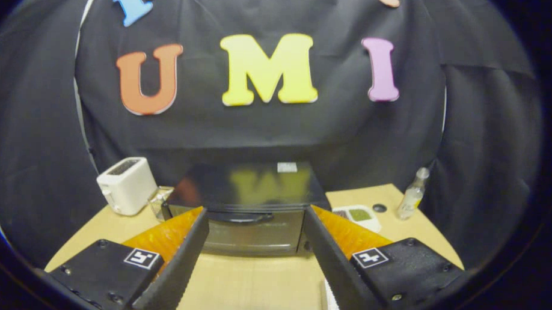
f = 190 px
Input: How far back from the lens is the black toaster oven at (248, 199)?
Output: I'd say 36 centimetres.
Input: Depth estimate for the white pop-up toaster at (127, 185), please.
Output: Around 45 centimetres.
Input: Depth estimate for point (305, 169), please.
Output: About 47 centimetres.
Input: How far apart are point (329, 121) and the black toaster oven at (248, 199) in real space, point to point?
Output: 47 centimetres
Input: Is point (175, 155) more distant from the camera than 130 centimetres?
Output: no
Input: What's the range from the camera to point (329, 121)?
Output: Roughly 68 centimetres from the viewpoint.
